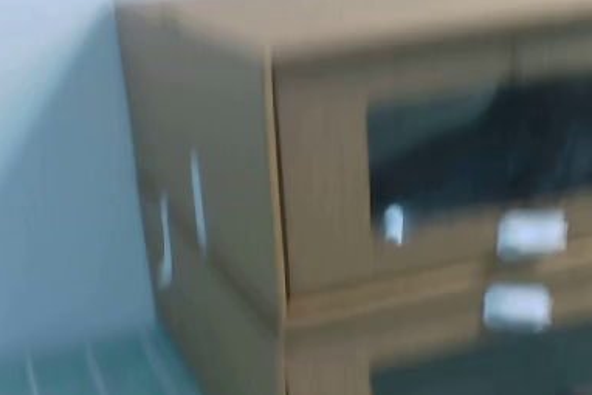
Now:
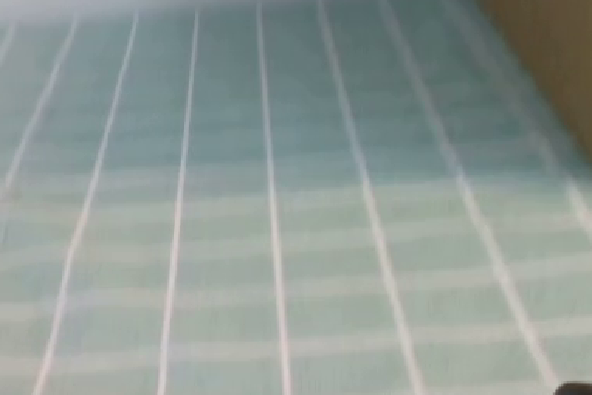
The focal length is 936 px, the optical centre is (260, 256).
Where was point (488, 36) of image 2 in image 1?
[187, 387]
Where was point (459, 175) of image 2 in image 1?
out of view
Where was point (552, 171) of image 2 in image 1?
out of view
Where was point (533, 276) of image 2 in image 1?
out of view
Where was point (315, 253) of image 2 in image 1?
out of view
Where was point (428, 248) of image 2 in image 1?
out of view
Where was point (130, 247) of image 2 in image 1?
out of view
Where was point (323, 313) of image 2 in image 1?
out of view
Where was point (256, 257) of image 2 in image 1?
out of view
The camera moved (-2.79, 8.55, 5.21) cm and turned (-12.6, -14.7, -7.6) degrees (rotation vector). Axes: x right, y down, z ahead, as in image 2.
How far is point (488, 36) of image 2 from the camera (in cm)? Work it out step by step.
In image 1: (187, 387)
Lens distortion: small
Corrected for the turn = (187, 387) rotated by (12.6, 14.7, 7.6) degrees = (426, 185)
Parallax in y = 185 − 36 = 149 px
Pixels from centre = 185 − 256 = -71 px
Depth = (focal length × move down − pixels from centre × move ahead) ÷ parallax = (936 × 8.55 − (-71) × 5.21) ÷ 149 = (8002.8 − (-369.91)) ÷ 149 = 8372.71 ÷ 149 = 56.2 cm
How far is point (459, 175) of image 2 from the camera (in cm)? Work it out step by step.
In image 1: out of view, so can't triangulate
Estimated depth ≈ 43.0 cm
